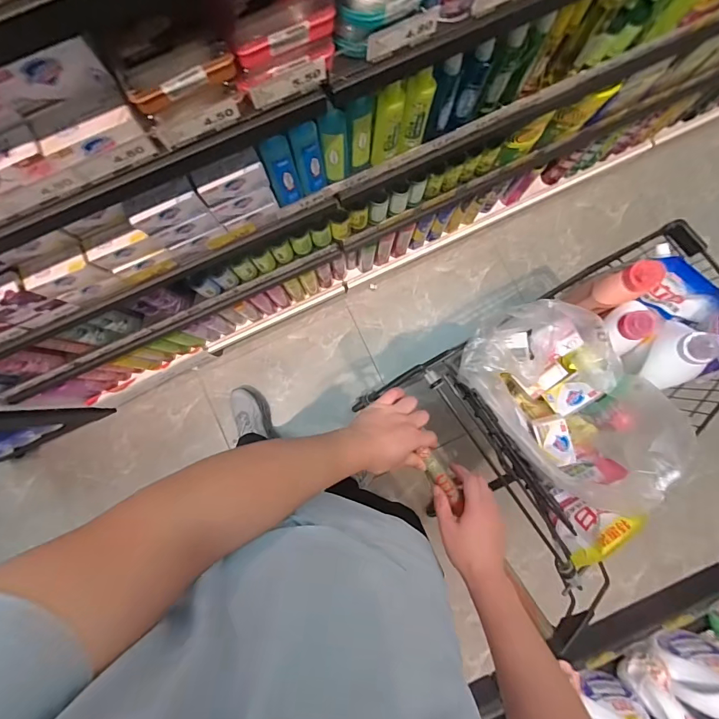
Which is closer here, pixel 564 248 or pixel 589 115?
pixel 589 115

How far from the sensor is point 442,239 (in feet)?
4.93

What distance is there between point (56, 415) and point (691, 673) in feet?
6.83

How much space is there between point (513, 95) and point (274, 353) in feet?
3.58

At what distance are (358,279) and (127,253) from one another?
0.88m

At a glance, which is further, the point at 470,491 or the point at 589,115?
the point at 589,115

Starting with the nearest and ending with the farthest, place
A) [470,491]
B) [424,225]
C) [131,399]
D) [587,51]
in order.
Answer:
[470,491] → [587,51] → [424,225] → [131,399]

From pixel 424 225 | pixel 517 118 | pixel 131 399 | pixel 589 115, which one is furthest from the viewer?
pixel 131 399

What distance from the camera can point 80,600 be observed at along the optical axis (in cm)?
23.2

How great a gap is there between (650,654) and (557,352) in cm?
112.6

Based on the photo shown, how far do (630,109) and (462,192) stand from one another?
1.717ft

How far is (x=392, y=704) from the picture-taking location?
27.2 centimetres

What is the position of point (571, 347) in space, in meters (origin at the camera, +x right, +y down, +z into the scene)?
(0.429, -0.024, 0.837)

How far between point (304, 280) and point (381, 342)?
17.42 inches

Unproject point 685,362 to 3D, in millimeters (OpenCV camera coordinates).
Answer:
(646, 6, 820)

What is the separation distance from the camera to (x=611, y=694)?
1.26 m

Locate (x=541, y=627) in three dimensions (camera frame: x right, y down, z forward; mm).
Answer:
(264, 388, 598)

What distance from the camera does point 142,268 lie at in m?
0.73

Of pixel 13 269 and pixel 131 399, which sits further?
pixel 131 399

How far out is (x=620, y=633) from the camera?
1501 millimetres

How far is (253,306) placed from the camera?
1.26 meters

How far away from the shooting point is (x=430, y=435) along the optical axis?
60.8cm

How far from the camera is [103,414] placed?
60.41 inches
